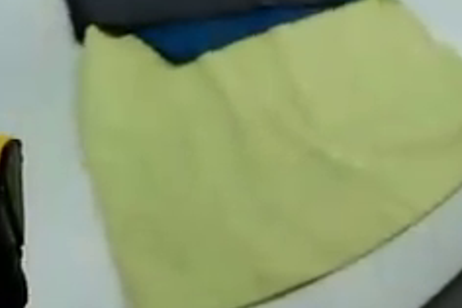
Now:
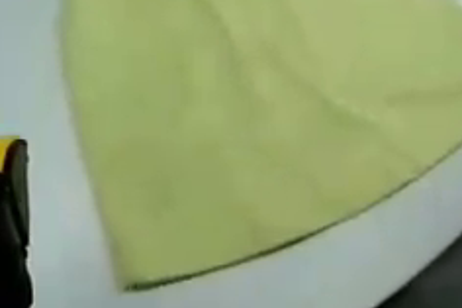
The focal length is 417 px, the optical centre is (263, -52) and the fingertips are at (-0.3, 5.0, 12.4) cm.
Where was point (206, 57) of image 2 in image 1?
[211, 127]
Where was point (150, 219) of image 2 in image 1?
[162, 271]
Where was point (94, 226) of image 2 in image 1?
[111, 277]
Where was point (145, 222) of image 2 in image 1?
[157, 274]
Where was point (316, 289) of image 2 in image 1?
out of view
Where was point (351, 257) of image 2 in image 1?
[352, 299]
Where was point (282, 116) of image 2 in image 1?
[284, 175]
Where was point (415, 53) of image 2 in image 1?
[411, 105]
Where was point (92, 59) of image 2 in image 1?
[106, 133]
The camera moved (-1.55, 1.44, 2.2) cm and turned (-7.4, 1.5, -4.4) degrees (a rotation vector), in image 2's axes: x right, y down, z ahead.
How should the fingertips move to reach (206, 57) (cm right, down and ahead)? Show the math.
Same point in image 1: (211, 127)
Lens distortion: too large to triangulate
Depth ≈ 26.0 cm
Right of the camera ≈ -3.6 cm
Down from the camera ≈ 7.0 cm
Offset = (right, down, depth) − fingertips = (-3.6, 7.0, 26.0) − (-0.3, 5.0, 12.4) = (-3.3, 2.0, 13.6) cm
Between the fingers? no
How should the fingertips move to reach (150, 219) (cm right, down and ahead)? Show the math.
Same point in image 1: (162, 271)
Lens distortion: too large to triangulate
Depth ≈ 16.5 cm
Right of the camera ≈ -5.4 cm
Down from the camera ≈ 13.1 cm
Offset = (right, down, depth) − fingertips = (-5.4, 13.1, 16.5) − (-0.3, 5.0, 12.4) = (-5.1, 8.1, 4.1) cm
Between the fingers? no
